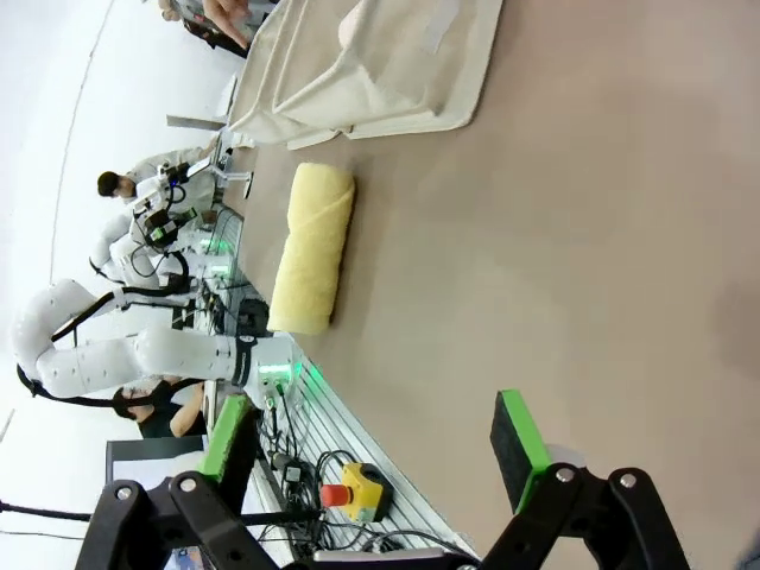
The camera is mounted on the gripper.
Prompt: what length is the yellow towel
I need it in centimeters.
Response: 20.9cm or so.

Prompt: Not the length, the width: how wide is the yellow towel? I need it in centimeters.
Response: Somewhere near 7.1cm.

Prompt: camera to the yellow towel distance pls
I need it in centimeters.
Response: The yellow towel sits about 50.4cm away.

